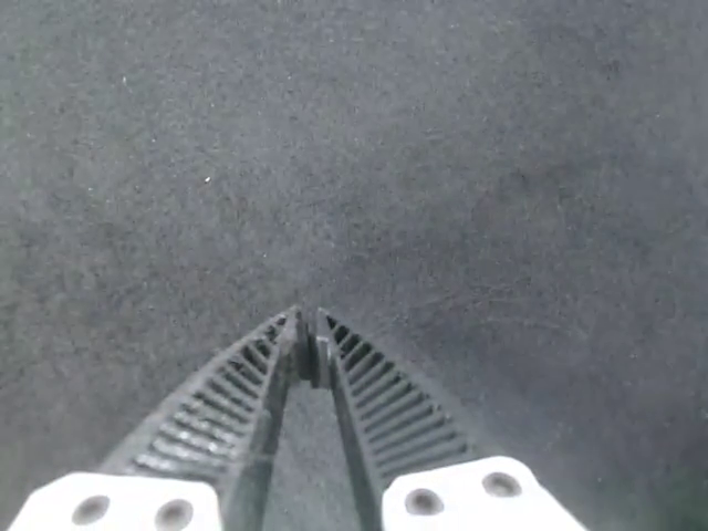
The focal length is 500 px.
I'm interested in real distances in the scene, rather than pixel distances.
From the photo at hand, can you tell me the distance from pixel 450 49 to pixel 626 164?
6.4 centimetres

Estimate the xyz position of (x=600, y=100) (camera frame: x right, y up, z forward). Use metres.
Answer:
(0.071, 0.050, 0.151)

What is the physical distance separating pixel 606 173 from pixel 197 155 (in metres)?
0.129

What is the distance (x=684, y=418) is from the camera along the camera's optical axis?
142 mm

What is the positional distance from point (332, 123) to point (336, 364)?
0.085 m

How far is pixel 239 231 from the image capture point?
0.529 feet

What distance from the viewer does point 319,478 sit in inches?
6.00

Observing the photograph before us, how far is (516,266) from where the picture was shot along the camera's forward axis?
0.493ft

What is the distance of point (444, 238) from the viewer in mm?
153

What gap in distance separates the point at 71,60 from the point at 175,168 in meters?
0.056

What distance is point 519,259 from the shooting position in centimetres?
15.0

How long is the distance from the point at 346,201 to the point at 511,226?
0.168ft

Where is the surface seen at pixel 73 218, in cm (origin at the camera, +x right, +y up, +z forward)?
(-9.8, 1.6, 16.9)

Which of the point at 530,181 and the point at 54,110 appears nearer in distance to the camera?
the point at 530,181

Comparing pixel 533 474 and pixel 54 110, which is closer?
pixel 533 474

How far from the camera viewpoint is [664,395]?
14.3 cm

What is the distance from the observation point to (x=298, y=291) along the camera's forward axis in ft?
0.516

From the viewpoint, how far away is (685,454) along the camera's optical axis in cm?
14.1

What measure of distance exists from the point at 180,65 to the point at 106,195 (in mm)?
50

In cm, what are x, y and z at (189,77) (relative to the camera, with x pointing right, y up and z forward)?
(-5.9, 6.3, 16.8)
